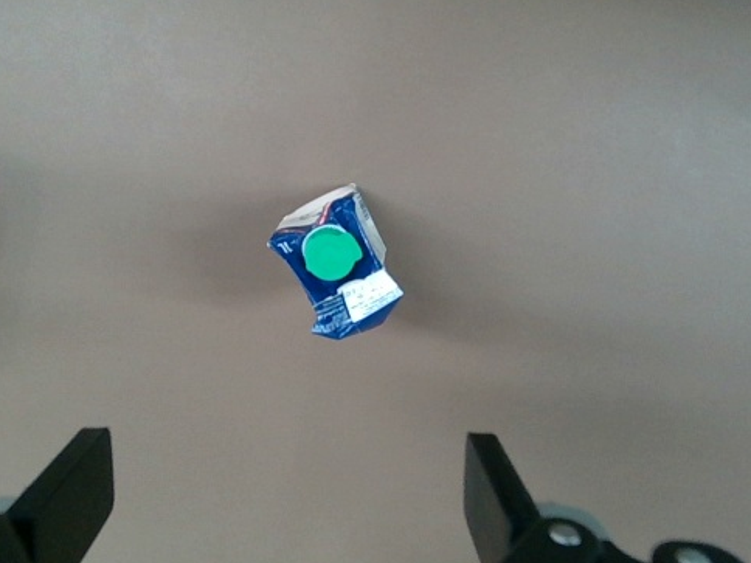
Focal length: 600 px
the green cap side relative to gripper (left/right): right
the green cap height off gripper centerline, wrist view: up: 20 millimetres
